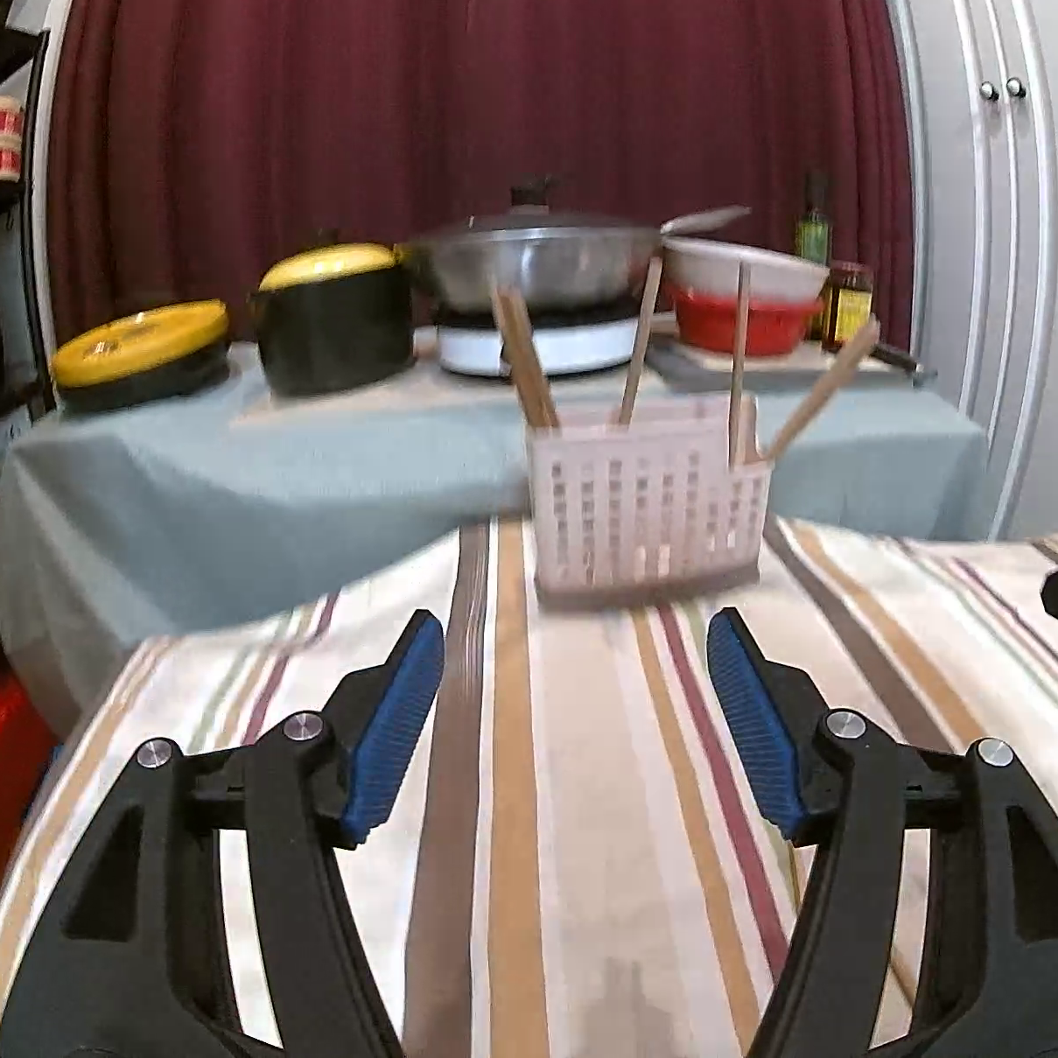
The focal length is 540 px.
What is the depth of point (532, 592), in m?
0.429
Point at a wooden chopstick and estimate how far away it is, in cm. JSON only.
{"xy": [733, 428], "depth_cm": 36.2}
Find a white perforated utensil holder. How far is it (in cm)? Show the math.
Pixel: (641, 507)
Opposite edges: (645, 401), (658, 592)
Size in pixels = sqrt((658 - 645)^2 + (592 - 401)^2) = 191 px
Real size: about 14.6 cm
Depth = focal length * real size / size in pixels = 540 * 14.6 / 191 = 41.3 cm
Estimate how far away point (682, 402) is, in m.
0.410
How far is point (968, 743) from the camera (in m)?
0.249
